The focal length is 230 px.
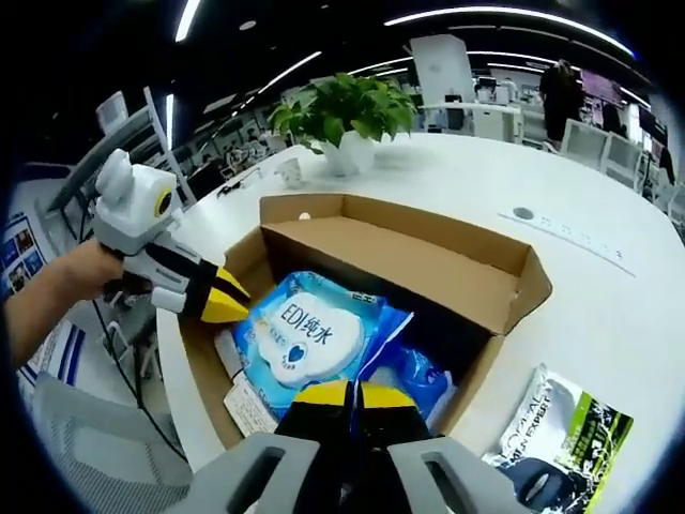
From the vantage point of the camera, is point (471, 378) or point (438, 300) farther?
point (438, 300)

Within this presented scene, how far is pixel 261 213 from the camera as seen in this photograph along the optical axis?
10.89 inches

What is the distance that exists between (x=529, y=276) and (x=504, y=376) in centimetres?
9.0

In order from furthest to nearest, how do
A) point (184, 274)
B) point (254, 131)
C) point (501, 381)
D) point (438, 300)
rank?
point (254, 131) → point (184, 274) → point (501, 381) → point (438, 300)

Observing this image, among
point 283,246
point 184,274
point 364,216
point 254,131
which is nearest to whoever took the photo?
point 184,274

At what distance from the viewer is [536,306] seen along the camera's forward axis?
0.286ft

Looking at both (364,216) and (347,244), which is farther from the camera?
(364,216)

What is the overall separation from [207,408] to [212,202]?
112.4 centimetres

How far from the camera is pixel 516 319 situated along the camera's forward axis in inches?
3.93

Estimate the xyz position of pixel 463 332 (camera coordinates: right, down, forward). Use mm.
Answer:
(66, 34, 120)

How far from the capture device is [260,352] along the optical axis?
0.172 meters

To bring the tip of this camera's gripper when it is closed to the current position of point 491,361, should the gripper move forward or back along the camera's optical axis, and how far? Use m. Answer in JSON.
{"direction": "back", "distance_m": 0.036}

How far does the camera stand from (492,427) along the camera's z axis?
12.6 centimetres

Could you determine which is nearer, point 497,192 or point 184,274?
point 184,274

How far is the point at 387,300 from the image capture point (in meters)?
0.161

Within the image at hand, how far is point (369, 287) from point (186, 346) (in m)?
0.174

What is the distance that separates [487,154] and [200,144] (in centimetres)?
646.3

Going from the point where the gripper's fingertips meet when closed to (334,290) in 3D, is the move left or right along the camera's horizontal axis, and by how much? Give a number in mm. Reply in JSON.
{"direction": "left", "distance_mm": 26}

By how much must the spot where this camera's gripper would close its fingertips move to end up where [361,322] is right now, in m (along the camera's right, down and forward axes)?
(-0.005, -0.023, 0.023)

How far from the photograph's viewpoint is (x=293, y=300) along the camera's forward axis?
0.202 meters

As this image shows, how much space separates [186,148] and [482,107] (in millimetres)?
6427

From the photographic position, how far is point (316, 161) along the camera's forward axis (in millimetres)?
852

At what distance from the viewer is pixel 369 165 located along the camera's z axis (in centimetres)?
58.9

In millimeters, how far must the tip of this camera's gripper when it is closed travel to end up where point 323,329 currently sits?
48

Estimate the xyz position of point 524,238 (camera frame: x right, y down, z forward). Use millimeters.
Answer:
(255, -55, 261)

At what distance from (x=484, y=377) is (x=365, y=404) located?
0.193ft

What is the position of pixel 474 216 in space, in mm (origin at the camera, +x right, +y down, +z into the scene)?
(200, -96, 325)
